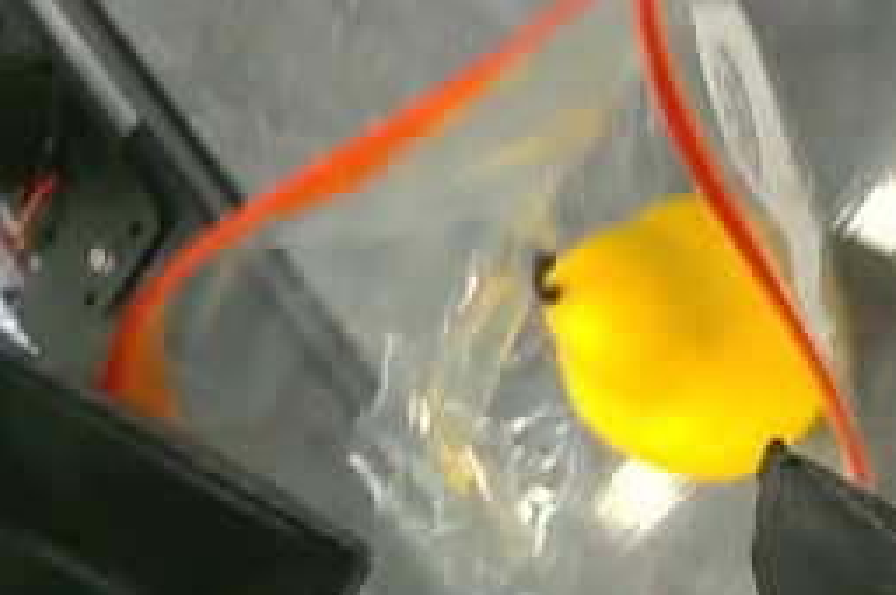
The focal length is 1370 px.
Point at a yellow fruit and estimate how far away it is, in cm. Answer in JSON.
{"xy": [680, 358], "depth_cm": 32.7}
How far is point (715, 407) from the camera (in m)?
0.331
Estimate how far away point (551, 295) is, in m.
0.344
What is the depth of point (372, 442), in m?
0.495
